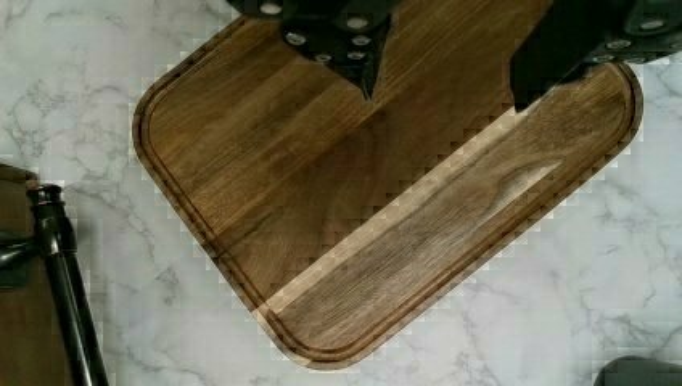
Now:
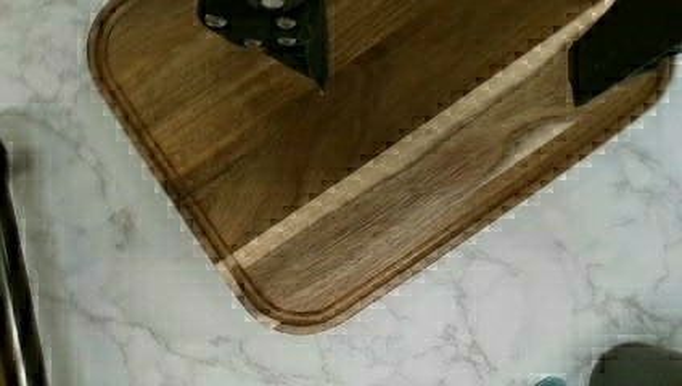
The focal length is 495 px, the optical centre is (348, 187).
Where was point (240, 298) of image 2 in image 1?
[275, 340]
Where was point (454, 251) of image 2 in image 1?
[456, 289]
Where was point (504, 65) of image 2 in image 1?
[493, 118]
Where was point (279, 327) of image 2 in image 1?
[310, 364]
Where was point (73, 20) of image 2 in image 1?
[119, 104]
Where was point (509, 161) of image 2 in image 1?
[502, 202]
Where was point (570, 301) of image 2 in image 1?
[568, 324]
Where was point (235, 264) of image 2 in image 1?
[268, 310]
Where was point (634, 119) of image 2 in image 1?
[610, 158]
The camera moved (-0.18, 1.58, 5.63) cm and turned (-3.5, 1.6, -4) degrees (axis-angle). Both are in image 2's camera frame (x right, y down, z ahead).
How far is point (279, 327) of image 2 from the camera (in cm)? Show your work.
Same point in image 1: (310, 364)
Lens distortion: small
Corrected for the turn = (310, 364) rotated by (3.5, -1.6, 4) degrees = (286, 328)
Shift in x = 286 - 279 = 7 px, too small to triangulate
Depth by eye ≈ 36.9 cm
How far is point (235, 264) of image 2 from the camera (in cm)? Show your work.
Same point in image 1: (268, 310)
Lens distortion: small
Corrected for the turn = (268, 310) rotated by (3.5, -1.6, 4) degrees = (248, 273)
Shift in x = 248 - 235 = 13 px
Pixels from centre = 248 - 348 = -100 px
Depth = (focal length × move right - pixels from centre × move ahead) / shift = (495 × (-0.18) - (-100) × 5.63) / 13 = (-89.1 - (-563)) / 13 = 473.9 / 13 = 36.5 cm
